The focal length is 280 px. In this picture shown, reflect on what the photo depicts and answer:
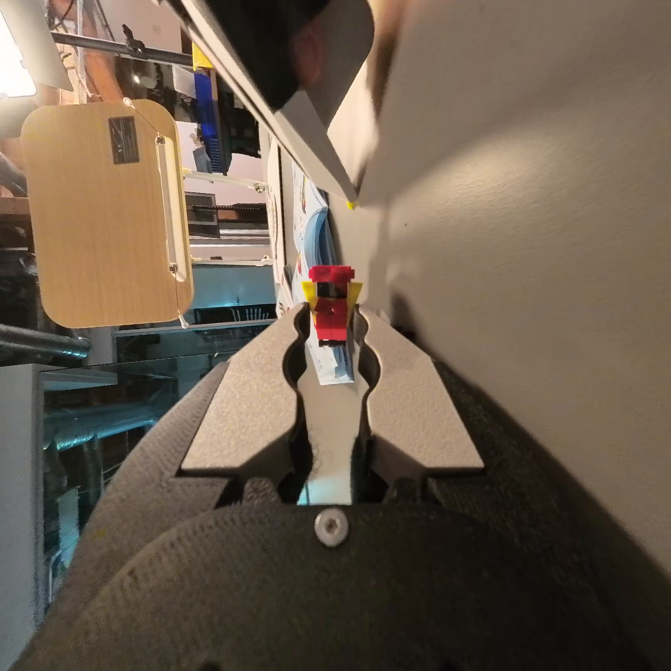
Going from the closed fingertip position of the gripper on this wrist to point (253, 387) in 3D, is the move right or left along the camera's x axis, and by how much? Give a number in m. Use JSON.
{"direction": "left", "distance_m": 0.025}

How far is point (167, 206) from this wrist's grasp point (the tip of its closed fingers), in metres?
0.410

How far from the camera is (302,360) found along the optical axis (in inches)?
4.36

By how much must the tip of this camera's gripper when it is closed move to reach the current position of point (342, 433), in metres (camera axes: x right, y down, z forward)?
(0.006, 0.097, 0.085)

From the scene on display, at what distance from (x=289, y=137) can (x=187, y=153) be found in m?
3.917

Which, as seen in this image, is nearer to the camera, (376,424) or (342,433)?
(376,424)

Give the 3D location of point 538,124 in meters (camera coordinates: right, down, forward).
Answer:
(0.048, -0.050, 0.066)

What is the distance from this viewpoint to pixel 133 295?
1.469 ft

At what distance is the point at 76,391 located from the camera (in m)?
3.517

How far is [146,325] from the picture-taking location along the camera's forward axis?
169.96 inches

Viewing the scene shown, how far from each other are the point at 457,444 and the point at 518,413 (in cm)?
2.3

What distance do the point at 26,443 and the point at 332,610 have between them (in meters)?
3.245

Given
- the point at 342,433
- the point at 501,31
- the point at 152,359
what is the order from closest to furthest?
1. the point at 501,31
2. the point at 342,433
3. the point at 152,359

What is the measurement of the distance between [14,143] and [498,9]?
14.959 ft

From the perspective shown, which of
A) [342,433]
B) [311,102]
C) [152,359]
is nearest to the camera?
[311,102]

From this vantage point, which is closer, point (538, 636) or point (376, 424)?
point (538, 636)

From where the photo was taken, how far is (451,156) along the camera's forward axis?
9.3cm

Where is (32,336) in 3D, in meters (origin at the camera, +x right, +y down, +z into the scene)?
(-2.607, 0.011, 2.424)

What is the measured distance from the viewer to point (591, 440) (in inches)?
2.41

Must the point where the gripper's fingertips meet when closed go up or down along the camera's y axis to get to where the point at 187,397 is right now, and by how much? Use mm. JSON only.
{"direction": "down", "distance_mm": 33}

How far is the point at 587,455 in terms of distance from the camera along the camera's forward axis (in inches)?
2.44

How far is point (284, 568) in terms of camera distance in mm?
45

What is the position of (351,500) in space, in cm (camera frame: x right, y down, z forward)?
(1.2, 12.8, 21.9)

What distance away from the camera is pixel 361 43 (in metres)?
0.120

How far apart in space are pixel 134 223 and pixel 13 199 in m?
3.197

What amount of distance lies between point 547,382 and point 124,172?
0.594m
